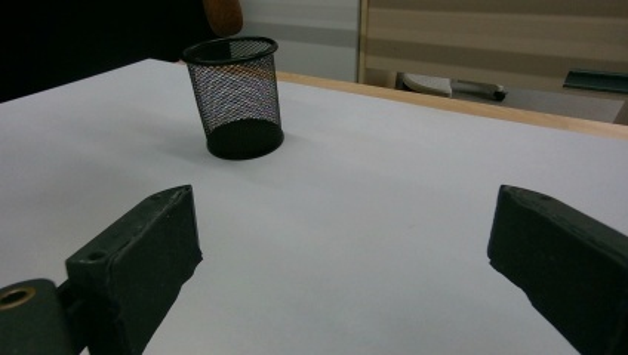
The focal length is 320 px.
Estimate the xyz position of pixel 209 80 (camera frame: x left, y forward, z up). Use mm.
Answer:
(90, 277, 83)

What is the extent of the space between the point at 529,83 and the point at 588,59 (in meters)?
0.179

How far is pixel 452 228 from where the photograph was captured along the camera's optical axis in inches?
9.26

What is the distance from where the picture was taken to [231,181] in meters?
0.293

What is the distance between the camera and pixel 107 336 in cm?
6.0

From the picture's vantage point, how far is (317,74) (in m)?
1.626

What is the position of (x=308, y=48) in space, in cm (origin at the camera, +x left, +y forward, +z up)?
(2.2, 157.1, 63.1)

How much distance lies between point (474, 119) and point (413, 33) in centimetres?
111.7

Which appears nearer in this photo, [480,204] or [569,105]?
[480,204]

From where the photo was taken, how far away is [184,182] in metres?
0.292

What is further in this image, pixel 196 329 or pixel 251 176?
pixel 251 176

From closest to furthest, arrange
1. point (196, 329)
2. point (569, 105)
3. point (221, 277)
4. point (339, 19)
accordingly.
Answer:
point (196, 329) < point (221, 277) < point (339, 19) < point (569, 105)

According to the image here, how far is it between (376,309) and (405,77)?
6.644ft

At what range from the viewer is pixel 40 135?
380 mm

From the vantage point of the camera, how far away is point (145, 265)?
6.7cm

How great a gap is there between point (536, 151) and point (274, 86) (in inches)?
10.43

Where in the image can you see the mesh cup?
(236, 95)

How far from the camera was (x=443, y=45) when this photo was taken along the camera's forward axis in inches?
51.30
